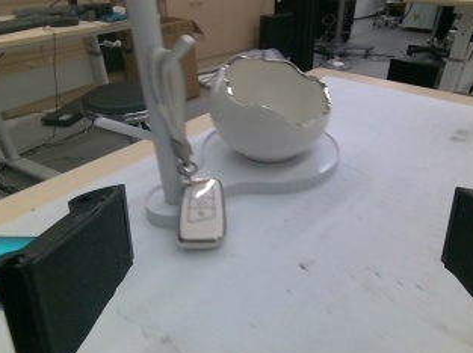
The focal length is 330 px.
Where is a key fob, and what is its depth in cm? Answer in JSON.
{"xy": [201, 211], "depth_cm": 29.2}
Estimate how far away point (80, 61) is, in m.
1.671
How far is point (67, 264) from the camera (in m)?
0.062
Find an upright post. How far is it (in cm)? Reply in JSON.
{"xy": [145, 91], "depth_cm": 25.3}
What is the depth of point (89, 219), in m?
0.070
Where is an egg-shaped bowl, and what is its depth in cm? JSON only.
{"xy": [271, 113], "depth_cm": 31.2}
